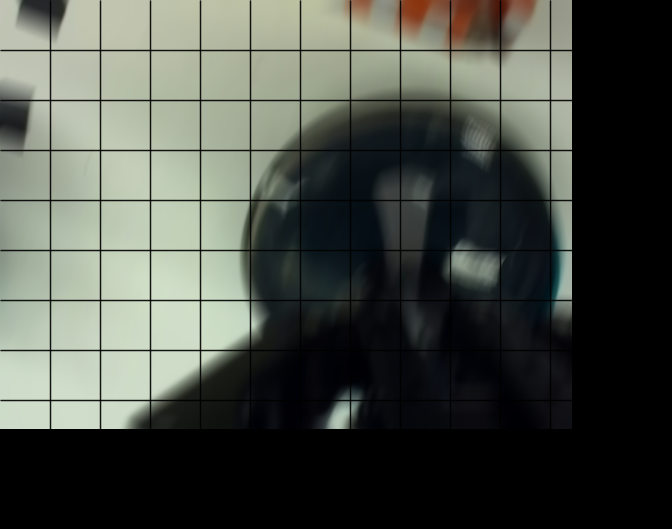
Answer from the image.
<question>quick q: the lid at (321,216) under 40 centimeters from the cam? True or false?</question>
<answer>true</answer>
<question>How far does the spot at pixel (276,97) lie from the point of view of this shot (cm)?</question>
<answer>19.8 centimeters</answer>
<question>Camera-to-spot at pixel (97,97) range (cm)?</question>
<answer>20.6 centimeters</answer>
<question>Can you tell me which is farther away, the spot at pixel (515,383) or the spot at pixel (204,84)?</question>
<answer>the spot at pixel (204,84)</answer>
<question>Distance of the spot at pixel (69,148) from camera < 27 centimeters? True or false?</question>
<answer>true</answer>
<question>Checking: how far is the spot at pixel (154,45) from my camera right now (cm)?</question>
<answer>19.9 centimeters</answer>
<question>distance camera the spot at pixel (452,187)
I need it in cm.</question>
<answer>17.0 centimeters</answer>
